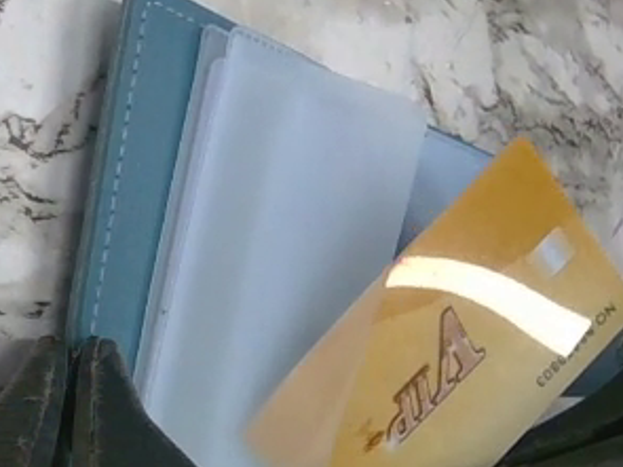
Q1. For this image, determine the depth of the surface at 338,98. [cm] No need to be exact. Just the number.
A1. 18

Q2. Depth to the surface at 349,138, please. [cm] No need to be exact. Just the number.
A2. 18

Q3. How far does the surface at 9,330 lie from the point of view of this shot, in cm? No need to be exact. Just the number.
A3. 14

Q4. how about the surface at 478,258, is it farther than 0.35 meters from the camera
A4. No

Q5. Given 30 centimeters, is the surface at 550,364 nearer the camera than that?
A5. Yes

